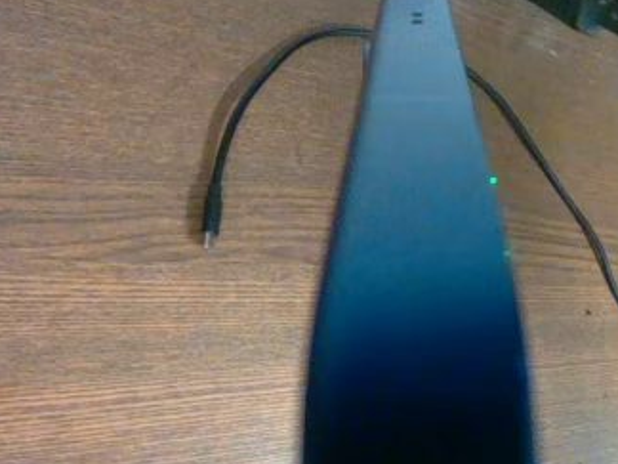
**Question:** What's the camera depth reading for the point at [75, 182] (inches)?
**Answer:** 11.5 inches, roughly.

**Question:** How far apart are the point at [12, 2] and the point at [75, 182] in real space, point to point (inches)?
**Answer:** Estimated: 3.2 inches.

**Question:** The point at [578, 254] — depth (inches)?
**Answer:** That's 16.9 inches.

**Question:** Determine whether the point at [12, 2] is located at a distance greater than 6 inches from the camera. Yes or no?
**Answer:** yes

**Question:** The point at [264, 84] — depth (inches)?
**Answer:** Approximately 13.5 inches.

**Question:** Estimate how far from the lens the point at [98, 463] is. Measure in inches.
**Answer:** Somewhere near 10.7 inches.

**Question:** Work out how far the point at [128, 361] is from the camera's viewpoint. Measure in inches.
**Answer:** Depth: 11.2 inches.

